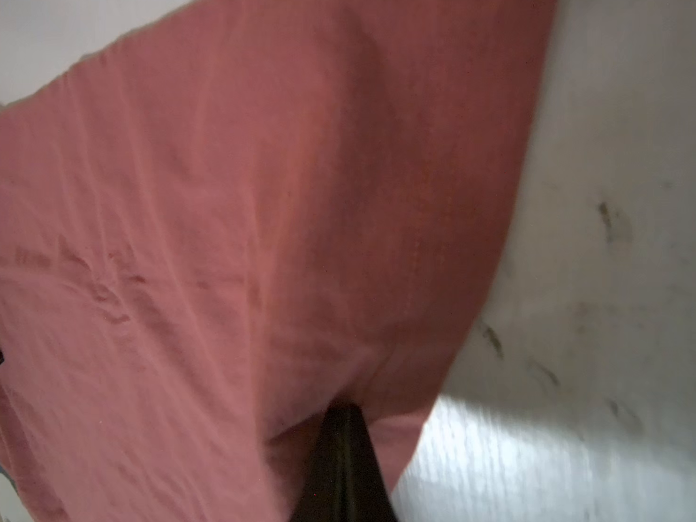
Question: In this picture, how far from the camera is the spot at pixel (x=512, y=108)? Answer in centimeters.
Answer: 7.3 centimeters from the camera.

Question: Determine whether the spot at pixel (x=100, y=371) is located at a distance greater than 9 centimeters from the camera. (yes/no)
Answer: yes

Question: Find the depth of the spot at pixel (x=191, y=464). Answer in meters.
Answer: 0.161 meters from the camera.

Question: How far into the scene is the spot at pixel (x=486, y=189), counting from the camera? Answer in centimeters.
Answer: 8.0 centimeters.

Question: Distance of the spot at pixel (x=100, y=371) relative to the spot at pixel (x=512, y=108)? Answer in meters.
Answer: Just about 0.250 meters.

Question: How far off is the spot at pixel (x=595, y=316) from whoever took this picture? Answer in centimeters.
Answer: About 7.5 centimeters from the camera.

